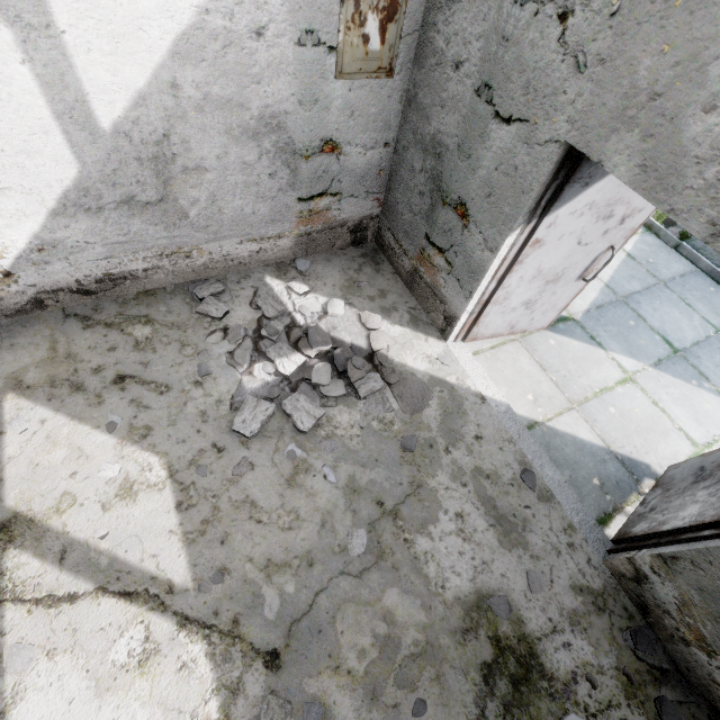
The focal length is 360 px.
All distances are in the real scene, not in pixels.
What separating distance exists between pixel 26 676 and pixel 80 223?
128 inches

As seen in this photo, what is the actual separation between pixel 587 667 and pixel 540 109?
3.91 metres

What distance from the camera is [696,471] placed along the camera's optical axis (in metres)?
3.11

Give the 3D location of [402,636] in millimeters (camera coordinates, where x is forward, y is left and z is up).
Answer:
(2557, -300, -1961)

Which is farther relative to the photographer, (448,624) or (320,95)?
(320,95)

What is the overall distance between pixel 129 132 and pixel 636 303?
6.24 m

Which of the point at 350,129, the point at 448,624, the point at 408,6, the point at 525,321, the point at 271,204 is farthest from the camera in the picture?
the point at 525,321

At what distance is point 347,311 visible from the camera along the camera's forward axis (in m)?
4.13

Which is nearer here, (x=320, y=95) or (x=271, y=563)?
(x=271, y=563)

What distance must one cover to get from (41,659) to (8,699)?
20cm

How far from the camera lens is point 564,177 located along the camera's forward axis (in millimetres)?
2539

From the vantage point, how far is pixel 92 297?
145 inches

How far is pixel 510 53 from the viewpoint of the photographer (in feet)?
7.95

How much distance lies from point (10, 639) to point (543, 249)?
4725 mm

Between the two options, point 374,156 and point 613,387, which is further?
point 613,387

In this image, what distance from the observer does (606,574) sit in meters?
2.98

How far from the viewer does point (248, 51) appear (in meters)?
2.67

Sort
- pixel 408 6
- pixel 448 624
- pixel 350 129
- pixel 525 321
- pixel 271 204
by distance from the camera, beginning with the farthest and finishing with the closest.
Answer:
1. pixel 525 321
2. pixel 271 204
3. pixel 350 129
4. pixel 408 6
5. pixel 448 624

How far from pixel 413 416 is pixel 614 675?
7.75ft

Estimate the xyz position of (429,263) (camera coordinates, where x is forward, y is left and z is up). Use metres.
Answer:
(3.93, -0.76, 1.05)

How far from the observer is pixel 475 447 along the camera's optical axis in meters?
3.44

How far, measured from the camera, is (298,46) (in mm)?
2781

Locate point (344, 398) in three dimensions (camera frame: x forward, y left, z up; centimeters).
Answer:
(352, 15, -38)
